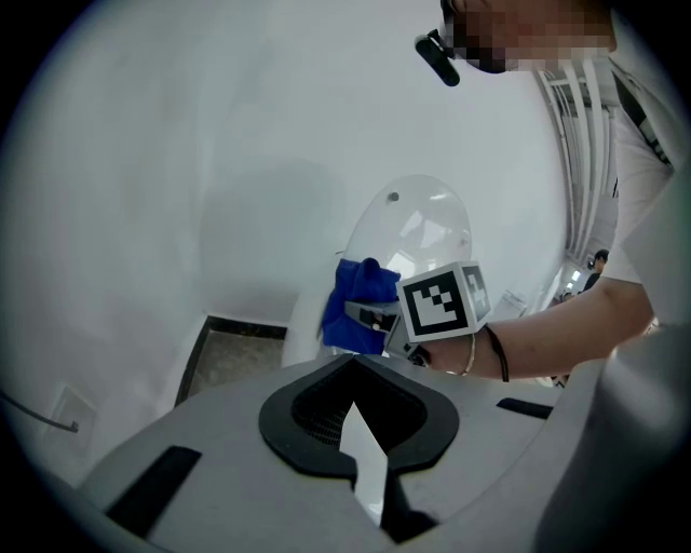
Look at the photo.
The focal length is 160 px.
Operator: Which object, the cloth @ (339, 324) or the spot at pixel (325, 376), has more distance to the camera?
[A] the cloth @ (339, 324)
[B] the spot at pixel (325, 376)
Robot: [A]
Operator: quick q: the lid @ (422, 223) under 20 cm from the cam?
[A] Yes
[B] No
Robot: [B]
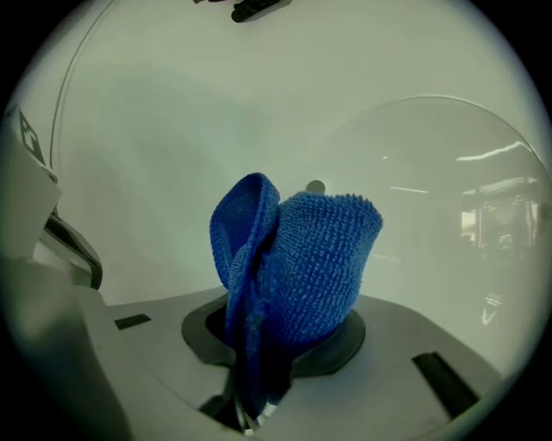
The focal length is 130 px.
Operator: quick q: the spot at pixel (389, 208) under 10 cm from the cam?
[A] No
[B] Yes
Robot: [A]
